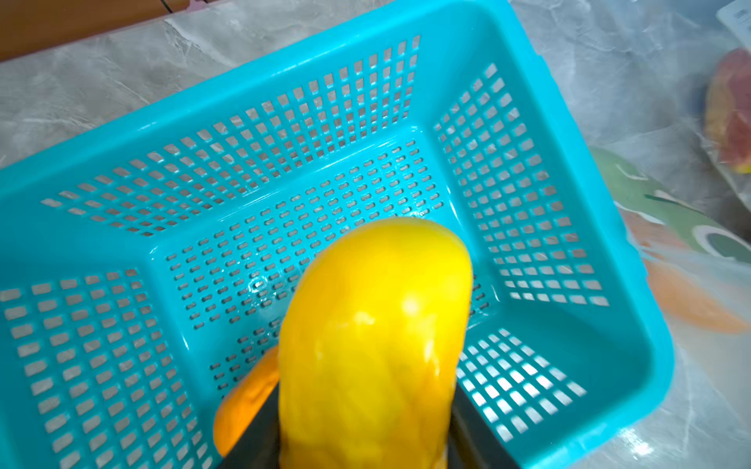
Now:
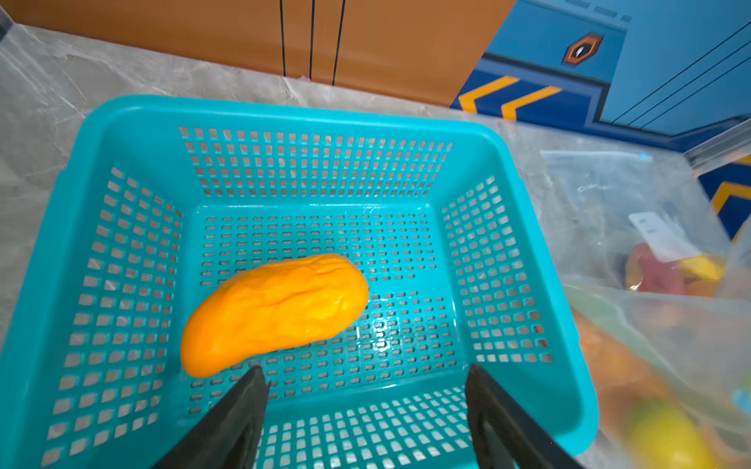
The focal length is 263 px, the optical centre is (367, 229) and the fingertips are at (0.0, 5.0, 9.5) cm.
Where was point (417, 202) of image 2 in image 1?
[399, 128]
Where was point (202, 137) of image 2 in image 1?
[96, 189]
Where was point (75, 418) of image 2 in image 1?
out of view
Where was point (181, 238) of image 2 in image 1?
[149, 294]
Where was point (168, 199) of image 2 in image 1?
[106, 269]
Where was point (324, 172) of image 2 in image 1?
[274, 149]
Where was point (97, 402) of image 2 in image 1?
out of view
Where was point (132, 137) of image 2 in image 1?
[2, 245]
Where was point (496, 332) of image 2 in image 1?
[525, 257]
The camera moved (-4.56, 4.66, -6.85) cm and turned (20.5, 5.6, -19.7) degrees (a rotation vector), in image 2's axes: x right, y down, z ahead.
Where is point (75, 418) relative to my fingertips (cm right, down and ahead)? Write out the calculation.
In image 1: out of view, so can't triangulate
Depth by eye: about 14.6 cm
Right of the camera: about -16.2 cm
Down from the camera: about 9.9 cm
Offset = (right, down, depth) - fingertips = (-16.2, 9.9, 14.6) - (0.0, 5.0, 9.5) = (-16.2, 4.9, 5.1) cm
Between the fingers? no
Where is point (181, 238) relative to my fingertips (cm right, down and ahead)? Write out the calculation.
In image 1: (149, 294)
Lens distortion: small
Without the rotation = (149, 294) rotated by (-20.5, -5.6, 19.7) degrees = (42, 312)
Disparity in x = 42 - 181 = -139 px
Pixels from centre = 42 - 367 = -325 px
Depth = (focal length * move right - pixels from centre * move ahead) / disparity = (263 * (-4.56) - (-325) * (-6.85)) / (-139) = (-1199.28 - 2226.25) / (-139) = -3425.53 / (-139) = 24.6 cm
Right of the camera = (x - centre x) * depth / focal length = (181 - 367) * 24.6 / 263 = -17.4 cm
Down from the camera = (y - centre y) * depth / focal length = (238 - 229) * 24.6 / 263 = 0.8 cm
Offset = (right, down, depth) - fingertips = (-17.4, 0.8, 24.6) - (0.0, 5.0, 9.5) = (-17.4, -4.2, 15.1) cm
Between the fingers? no
